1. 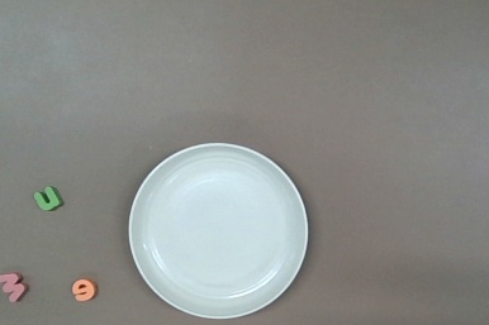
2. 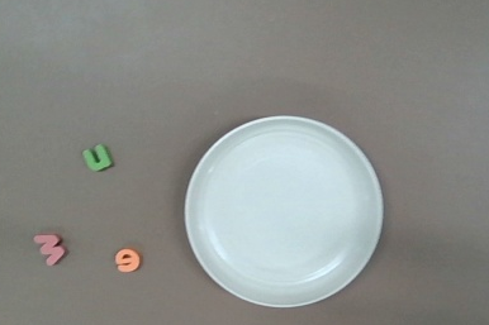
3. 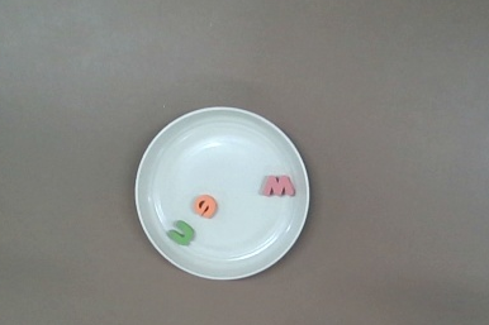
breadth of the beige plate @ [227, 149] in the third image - 0.201 m
